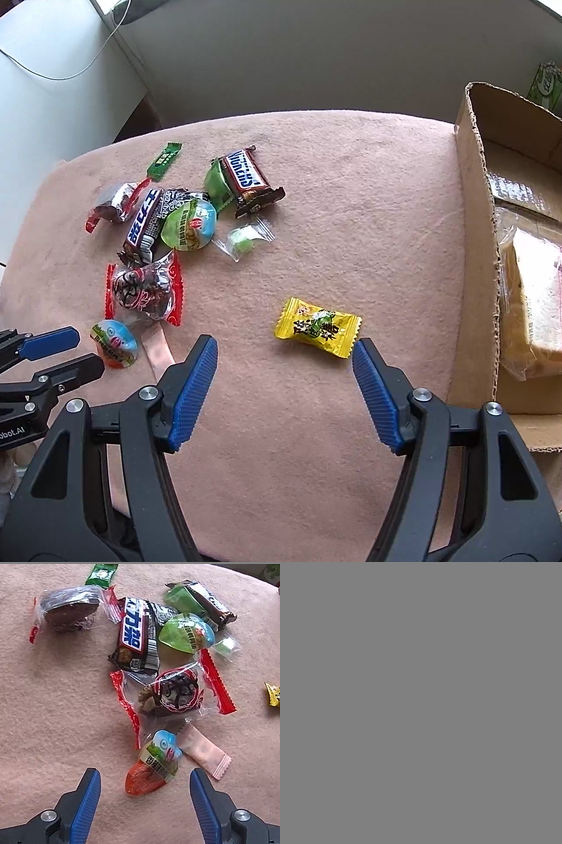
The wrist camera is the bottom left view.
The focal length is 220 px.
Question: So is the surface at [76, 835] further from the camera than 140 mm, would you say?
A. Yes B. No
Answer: B.

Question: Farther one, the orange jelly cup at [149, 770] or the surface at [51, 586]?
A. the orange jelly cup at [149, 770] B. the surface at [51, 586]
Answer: B.

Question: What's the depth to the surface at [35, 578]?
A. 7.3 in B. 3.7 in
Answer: A.

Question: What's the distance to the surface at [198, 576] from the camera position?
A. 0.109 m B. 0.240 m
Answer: B.

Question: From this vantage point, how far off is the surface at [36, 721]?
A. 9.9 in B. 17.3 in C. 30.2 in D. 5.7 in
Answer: D.

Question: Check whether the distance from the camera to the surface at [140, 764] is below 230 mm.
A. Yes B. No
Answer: A.

